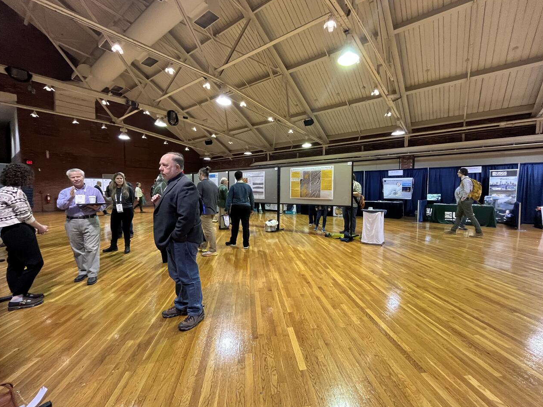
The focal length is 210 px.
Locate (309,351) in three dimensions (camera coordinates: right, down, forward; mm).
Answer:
(304, 1150, 1623)

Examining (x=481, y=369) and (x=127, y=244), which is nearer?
(x=481, y=369)

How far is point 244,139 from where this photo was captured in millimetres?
13838

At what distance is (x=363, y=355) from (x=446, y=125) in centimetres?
1074

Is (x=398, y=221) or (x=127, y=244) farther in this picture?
(x=398, y=221)

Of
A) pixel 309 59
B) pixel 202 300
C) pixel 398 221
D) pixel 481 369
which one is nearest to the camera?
pixel 481 369

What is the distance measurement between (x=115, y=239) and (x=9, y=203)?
7.84 feet

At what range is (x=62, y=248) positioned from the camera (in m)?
4.60

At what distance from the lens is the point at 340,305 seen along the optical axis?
2302mm

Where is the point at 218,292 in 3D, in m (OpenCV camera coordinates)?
(-0.64, 1.10, 2.60)

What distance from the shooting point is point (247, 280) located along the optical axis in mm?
2967

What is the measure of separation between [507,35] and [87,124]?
58.4 feet

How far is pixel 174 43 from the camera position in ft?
25.5

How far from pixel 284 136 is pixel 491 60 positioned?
8.82 metres

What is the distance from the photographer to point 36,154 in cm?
1075

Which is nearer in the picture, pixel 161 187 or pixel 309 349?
pixel 309 349

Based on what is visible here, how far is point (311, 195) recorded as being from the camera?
231 inches

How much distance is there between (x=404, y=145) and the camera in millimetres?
9768

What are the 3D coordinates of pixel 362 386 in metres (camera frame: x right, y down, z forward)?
(0.58, 1.16, 1.31)

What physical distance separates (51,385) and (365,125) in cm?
1155

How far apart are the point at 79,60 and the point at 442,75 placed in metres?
14.5

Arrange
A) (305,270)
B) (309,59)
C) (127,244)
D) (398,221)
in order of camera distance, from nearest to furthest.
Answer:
(305,270) < (127,244) < (309,59) < (398,221)

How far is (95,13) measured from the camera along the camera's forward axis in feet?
22.4
